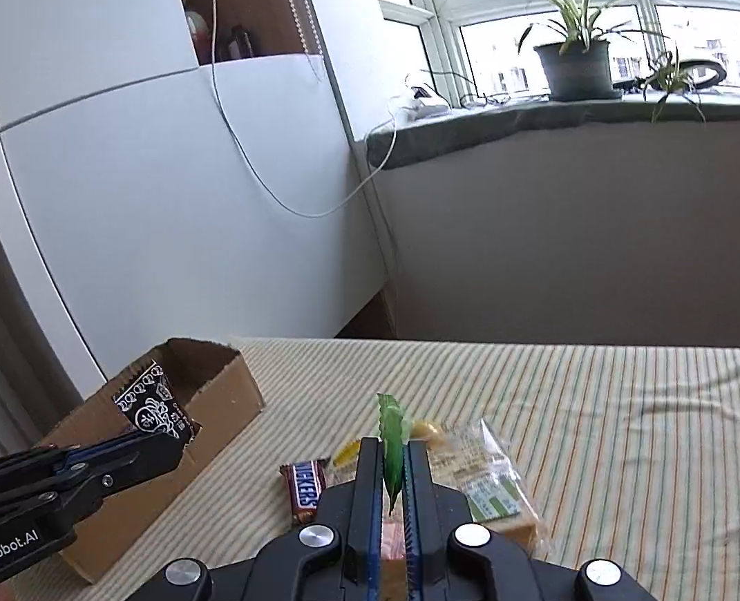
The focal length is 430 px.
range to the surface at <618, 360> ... 12.3 in
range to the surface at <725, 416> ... 8.5 in
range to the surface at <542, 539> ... 7.7 in
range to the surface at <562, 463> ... 9.6 in
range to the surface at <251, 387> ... 15.2 in
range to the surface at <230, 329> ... 23.2 in
